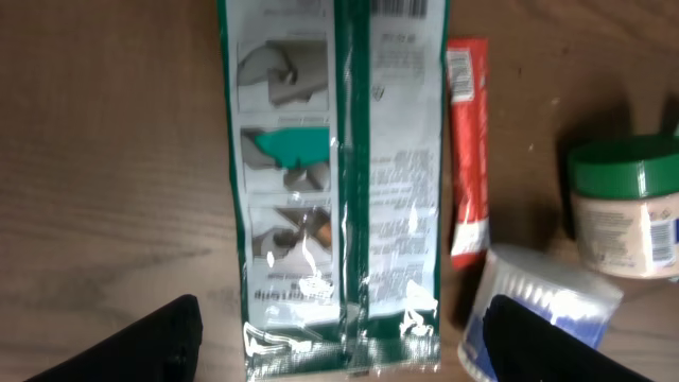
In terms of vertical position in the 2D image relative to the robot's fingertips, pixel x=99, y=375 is further down.
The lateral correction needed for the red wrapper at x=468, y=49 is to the right.
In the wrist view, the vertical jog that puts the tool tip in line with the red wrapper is 57 mm up.
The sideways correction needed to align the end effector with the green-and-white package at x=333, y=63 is 4 mm left.
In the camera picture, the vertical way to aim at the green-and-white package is up.
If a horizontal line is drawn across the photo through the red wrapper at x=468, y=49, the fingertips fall below it.
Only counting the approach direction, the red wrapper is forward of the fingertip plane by 171 mm.
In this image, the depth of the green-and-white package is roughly 195 mm.
